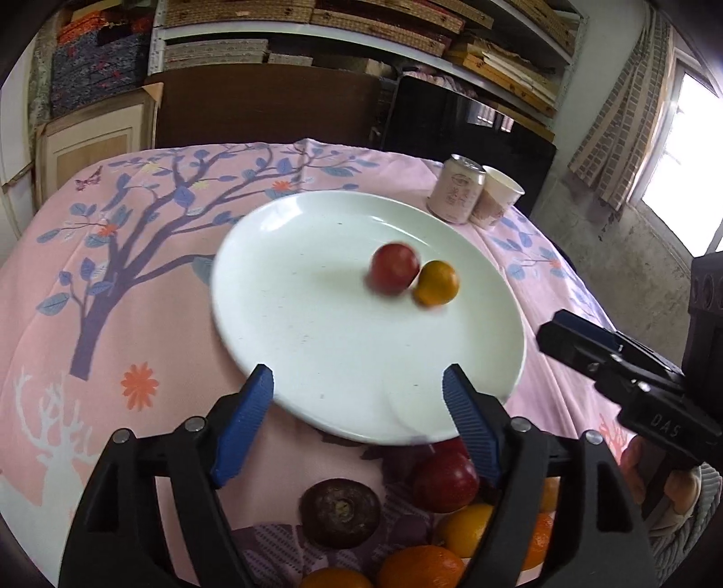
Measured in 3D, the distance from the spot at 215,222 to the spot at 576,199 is 1635 millimeters.
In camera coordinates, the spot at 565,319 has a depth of 161 millimeters.
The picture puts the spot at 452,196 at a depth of 349 millimeters.
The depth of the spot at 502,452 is 64 millimeters.
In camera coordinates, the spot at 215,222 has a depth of 251 millimeters.
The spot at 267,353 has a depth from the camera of 163 millimeters.
